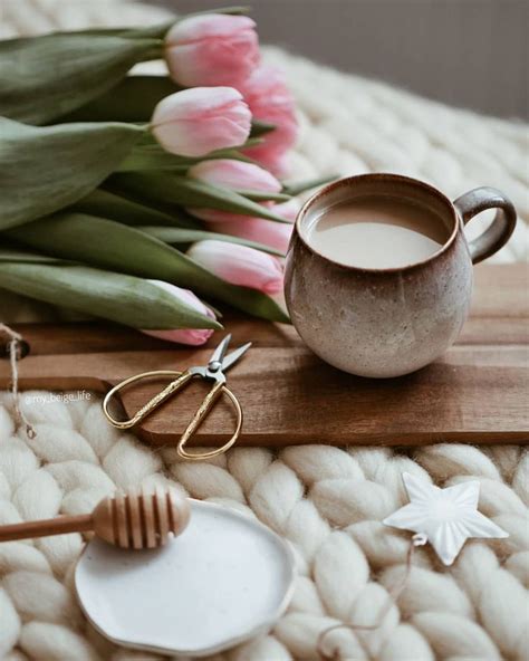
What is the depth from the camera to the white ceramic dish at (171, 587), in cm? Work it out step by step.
Edges: (74, 577), (294, 577)
Real size parallel to the image plane: about 12.2 cm
Size in pixels = 294 - 74 = 220 px
Focal length: about 1020 px
Distance from the camera = focal length * real size / size in pixels = 1020 * 12.2 / 220 = 56.6 cm
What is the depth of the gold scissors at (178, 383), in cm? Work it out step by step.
Edges: (102, 409), (251, 343)
Real size parallel to the image plane: about 11.1 cm
Size in pixels = sqrt((251 - 102)^2 + (409 - 343)^2) = 163 px
Distance from the camera = focal length * real size / size in pixels = 1020 * 11.1 / 163 = 69.5 cm
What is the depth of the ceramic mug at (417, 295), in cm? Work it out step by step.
Edges: (291, 233), (513, 232)
Real size parallel to the image plane: about 14.3 cm
Size in pixels = sqrt((513 - 291)^2 + (233 - 232)^2) = 222 px
Distance from the camera = focal length * real size / size in pixels = 1020 * 14.3 / 222 = 65.7 cm
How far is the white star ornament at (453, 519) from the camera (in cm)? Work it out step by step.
Edges: (382, 523), (496, 524)
Real size parallel to the image plane: about 6.7 cm
Size in pixels = sqrt((496 - 382)^2 + (524 - 523)^2) = 114 px
Distance from the camera = focal length * real size / size in pixels = 1020 * 6.7 / 114 = 59.9 cm
